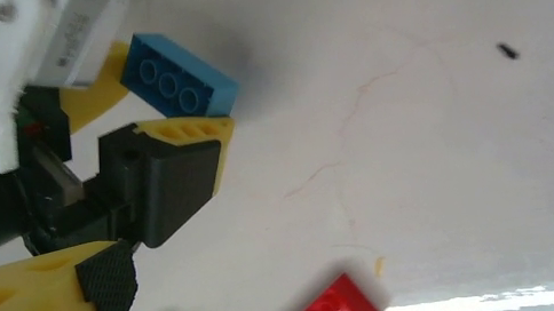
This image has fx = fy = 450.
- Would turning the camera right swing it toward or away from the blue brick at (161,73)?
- away from
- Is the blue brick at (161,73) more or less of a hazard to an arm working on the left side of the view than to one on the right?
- more
